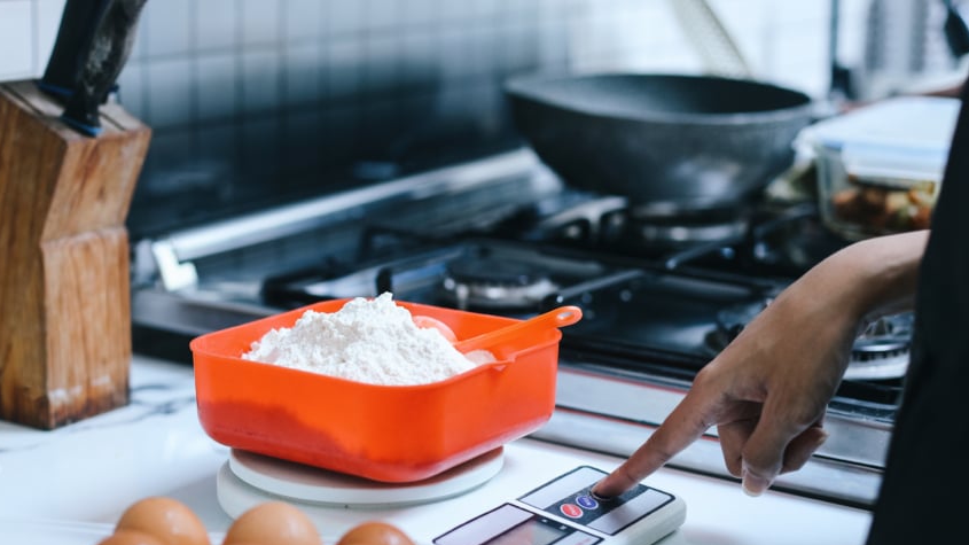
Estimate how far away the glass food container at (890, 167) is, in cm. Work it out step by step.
Edge pixels: (801, 137), (952, 137)
Physical span ≈ 15.7 cm
Apparent span = 952 − 801 = 151 px
Focal length ≈ 1410 px
Depth = focal length × physical span ÷ apparent span = 1410 × 15.7 ÷ 151 = 146.6 cm
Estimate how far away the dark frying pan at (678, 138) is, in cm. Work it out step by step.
Edge pixels: (509, 111), (810, 121)
Physical span ≈ 31.2 cm
Apparent span = √((810 − 509)² + (121 − 111)²) = 301 px
Depth = focal length × physical span ÷ apparent span = 1410 × 31.2 ÷ 301 = 146.2 cm
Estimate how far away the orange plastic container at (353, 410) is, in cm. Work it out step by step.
Edge pixels: (194, 387), (555, 398)
Physical span ≈ 22.8 cm
Apparent span = √((555 − 194)² + (398 − 387)²) = 361 px
Depth = focal length × physical span ÷ apparent span = 1410 × 22.8 ÷ 361 = 89.1 cm
